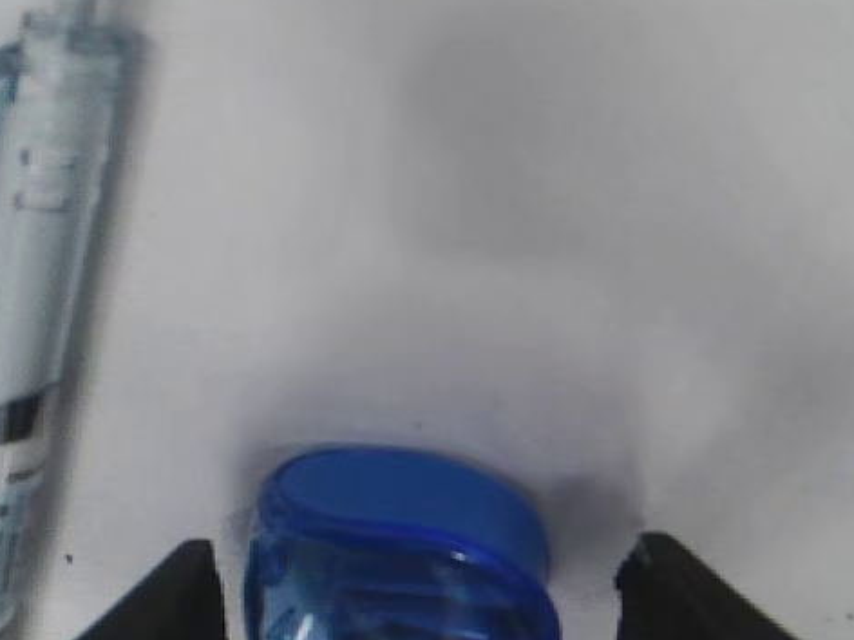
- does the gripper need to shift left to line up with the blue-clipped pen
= yes
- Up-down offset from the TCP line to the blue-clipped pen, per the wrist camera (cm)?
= up: 2.7
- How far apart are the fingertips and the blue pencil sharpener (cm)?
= 1.3
